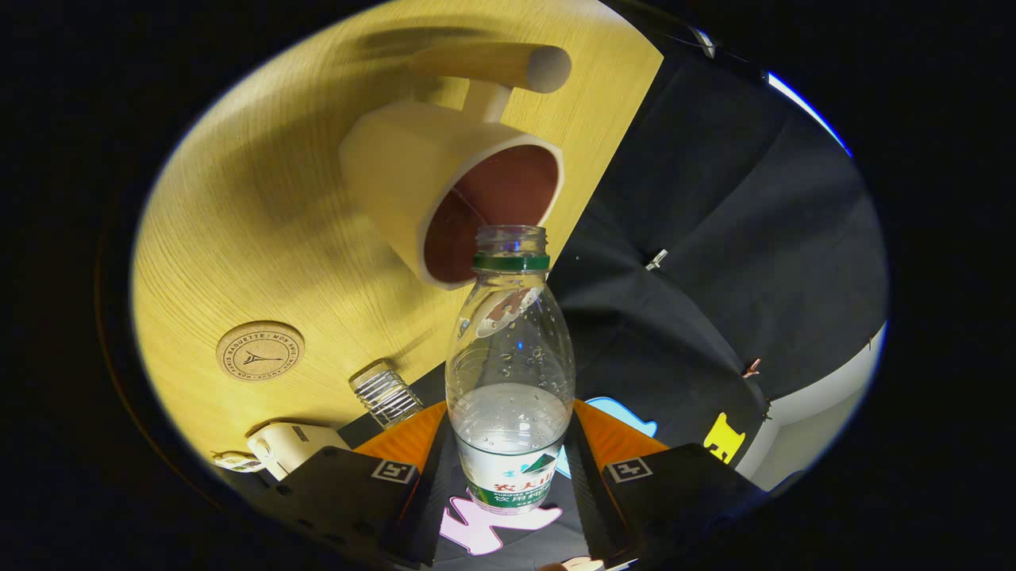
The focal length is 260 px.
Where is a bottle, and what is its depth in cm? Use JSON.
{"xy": [509, 367], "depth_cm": 9.7}
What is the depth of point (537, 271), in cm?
9.9
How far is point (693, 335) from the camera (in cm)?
80.5
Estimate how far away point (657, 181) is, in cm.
69.0
